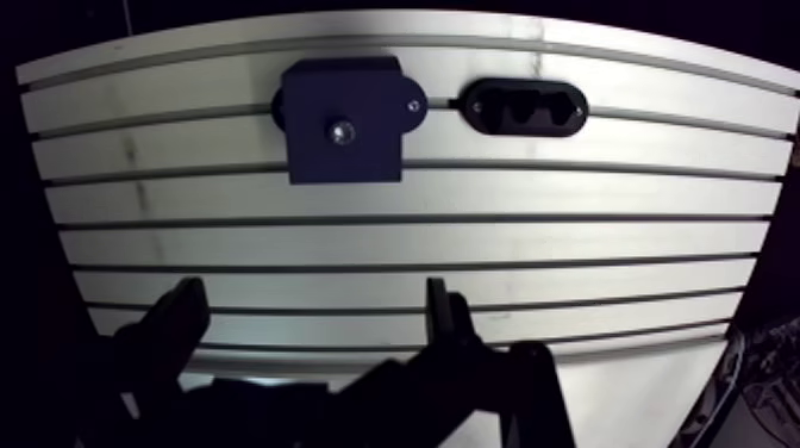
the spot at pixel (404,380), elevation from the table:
278 mm.
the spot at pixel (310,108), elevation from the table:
72 mm.
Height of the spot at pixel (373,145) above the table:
71 mm.
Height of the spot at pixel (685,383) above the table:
15 mm.
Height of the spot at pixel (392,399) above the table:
284 mm.
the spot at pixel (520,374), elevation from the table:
274 mm.
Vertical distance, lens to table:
349 mm.
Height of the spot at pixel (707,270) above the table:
0 mm.
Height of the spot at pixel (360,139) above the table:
71 mm.
